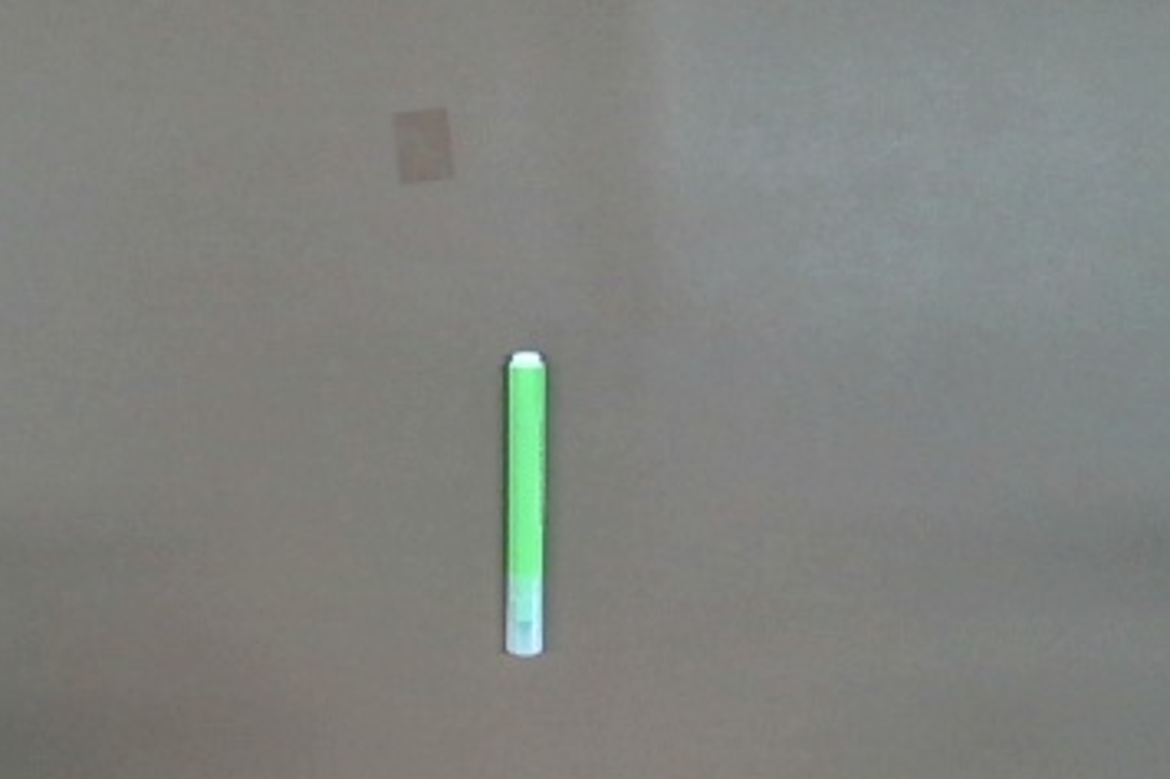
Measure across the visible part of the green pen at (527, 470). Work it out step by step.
Real size ≈ 13.3 cm
Endpoints: (527, 353), (527, 655)
Size in the image = 655 - 353 = 302 px
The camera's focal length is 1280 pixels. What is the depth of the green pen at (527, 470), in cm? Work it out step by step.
Distance from the camera = focal length × real size / size in the image = 1280 × 13.3 / 302 = 56.4 cm
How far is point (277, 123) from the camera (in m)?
0.54
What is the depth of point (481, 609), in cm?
56.6
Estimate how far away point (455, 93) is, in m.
0.54
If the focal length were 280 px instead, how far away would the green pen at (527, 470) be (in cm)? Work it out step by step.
Distance from the camera = focal length × real size / size in the image = 280 × 13.3 / 302 = 12.3 cm
